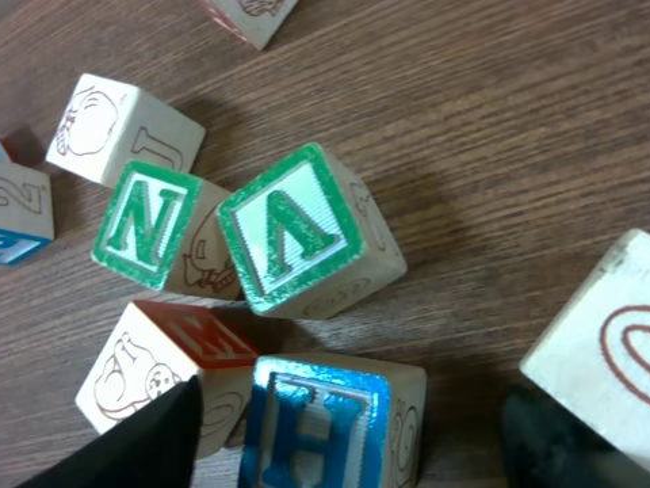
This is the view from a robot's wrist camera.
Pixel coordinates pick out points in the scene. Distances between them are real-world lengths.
Question: How far is the point at column 454, row 232 to the point at column 107, row 103?
Answer: 10.6 centimeters

Question: Give the depth of the point at column 467, row 141 relative to the camera.
Answer: 11.3 centimeters

Question: how far apart the point at column 467, row 141 and the point at column 247, row 236
Answer: 6.1 centimeters

